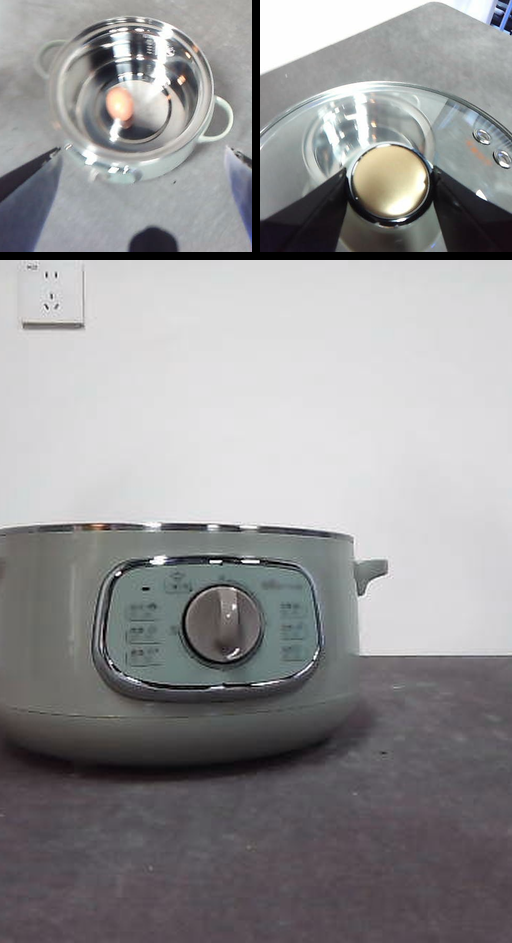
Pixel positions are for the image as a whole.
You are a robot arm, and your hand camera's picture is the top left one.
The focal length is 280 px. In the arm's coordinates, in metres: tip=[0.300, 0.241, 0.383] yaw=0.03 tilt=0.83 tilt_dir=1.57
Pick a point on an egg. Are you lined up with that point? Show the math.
Egg: pixel (120, 103)
Going straight down, the gripper lands at: (138, 215)
Offset right in the picture ~ -0.033 m
Offset up in the picture ~ 0.152 m
Picture right, in the arm's axes = (cos(yaw), sin(yaw)) = (cos(0.03), sin(0.03)) = (1.000, 0.030)
Picture up, in the arm's axes = (-sin(yaw), cos(yaw)) = (-0.030, 1.000)
Move = offset right * picture right + offset up * picture up = -0.033 * (1.000, 0.030) + 0.152 * (-0.030, 1.000) = (-0.038, 0.151) m
Goal = tip + move = (0.300, 0.241) + (-0.038, 0.151) = (0.262, 0.392) m
Length of the move = sqrt((-0.038)**2 + 0.151**2) = 0.156 m
Lined up (within 0.02 m)? 0.156 >= 0.02, so no
